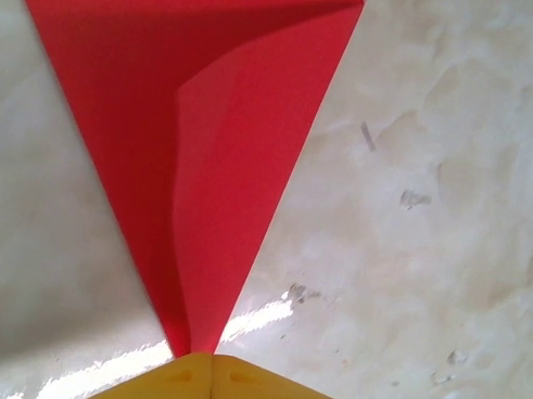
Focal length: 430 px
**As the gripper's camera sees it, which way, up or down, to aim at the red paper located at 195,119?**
Up.

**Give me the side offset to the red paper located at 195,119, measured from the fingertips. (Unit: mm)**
Left: 5 millimeters.

